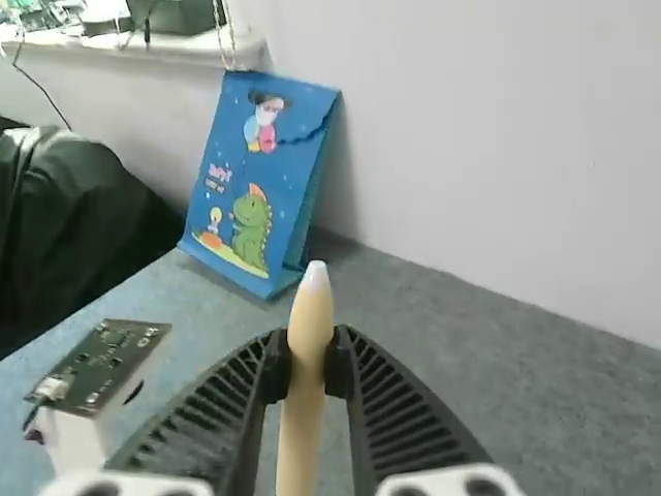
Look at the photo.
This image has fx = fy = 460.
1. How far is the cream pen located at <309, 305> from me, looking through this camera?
120 mm
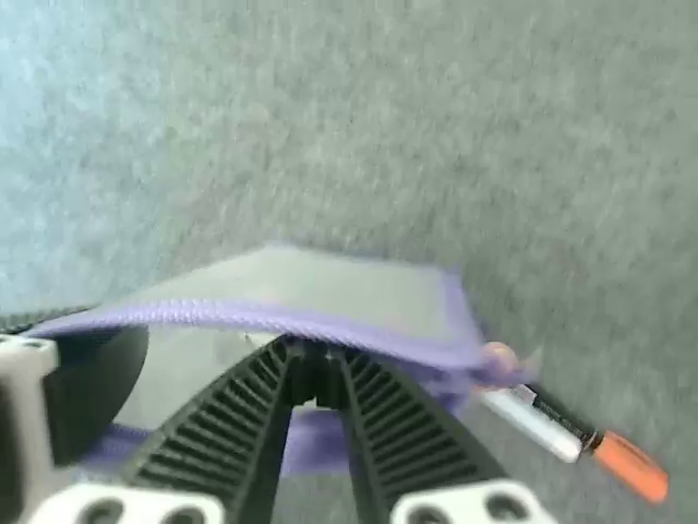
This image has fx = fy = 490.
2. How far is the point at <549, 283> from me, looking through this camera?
294 mm
